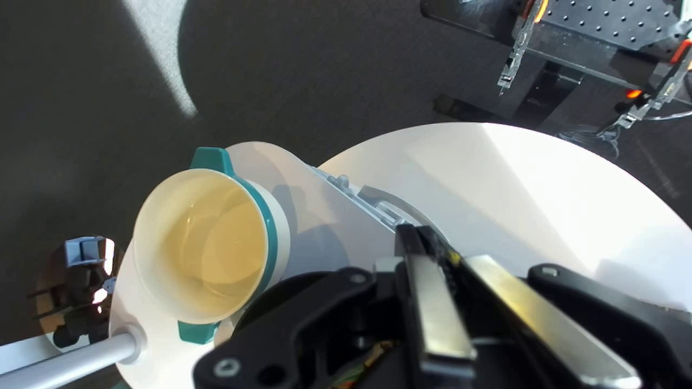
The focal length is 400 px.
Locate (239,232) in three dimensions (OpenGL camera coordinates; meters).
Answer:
(-0.102, -0.034, -0.374)

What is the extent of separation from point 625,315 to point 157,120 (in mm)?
2003

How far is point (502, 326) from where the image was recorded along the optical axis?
0.337 ft

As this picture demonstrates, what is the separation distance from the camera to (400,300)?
0.112m

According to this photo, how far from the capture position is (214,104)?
177.0 centimetres

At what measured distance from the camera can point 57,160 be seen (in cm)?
192.4

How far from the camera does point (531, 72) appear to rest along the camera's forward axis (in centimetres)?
147.4

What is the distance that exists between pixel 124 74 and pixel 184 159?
1.777 ft

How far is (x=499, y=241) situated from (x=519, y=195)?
0.315 feet

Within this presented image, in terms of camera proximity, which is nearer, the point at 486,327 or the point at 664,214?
the point at 486,327

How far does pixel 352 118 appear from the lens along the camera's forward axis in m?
1.624

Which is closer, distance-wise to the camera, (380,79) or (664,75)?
(664,75)

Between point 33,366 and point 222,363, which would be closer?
point 222,363

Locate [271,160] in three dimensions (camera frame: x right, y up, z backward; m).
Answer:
(-0.077, 0.037, -0.399)

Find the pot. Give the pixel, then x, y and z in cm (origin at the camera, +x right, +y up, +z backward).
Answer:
(216, 248), at (-12.5, -5.0, -37.9)

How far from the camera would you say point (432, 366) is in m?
0.077

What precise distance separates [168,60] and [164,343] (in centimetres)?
175.2

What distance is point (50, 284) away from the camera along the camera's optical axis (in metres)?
1.430
